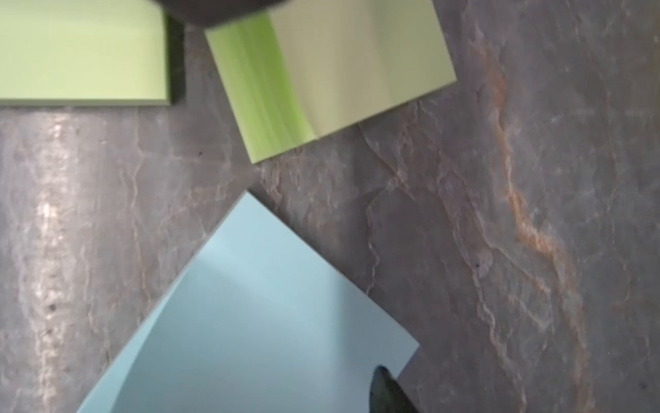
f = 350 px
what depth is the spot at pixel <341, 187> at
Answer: Approx. 12.7 cm
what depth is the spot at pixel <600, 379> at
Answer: Approx. 16.8 cm
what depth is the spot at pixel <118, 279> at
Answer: Approx. 10.5 cm
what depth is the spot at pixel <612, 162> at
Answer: Approx. 16.4 cm
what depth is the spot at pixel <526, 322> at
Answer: Approx. 15.4 cm
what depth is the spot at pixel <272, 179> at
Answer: Approx. 11.8 cm
